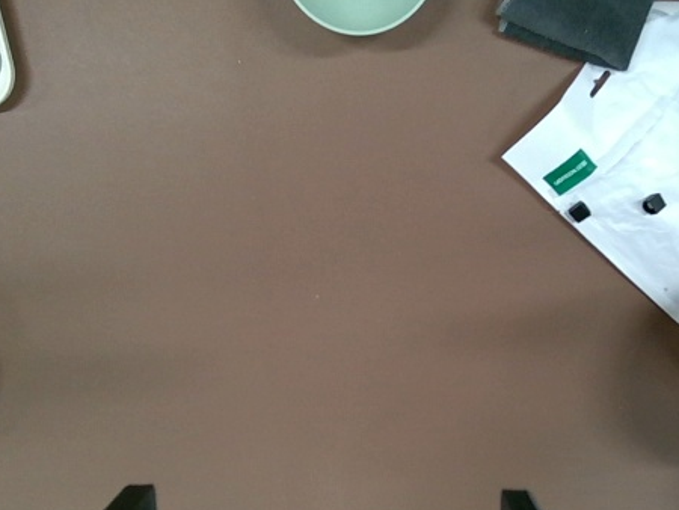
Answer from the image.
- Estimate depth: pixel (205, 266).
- 0.542 m
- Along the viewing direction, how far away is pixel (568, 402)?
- 0.559 m
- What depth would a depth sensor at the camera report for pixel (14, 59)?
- 0.506 m
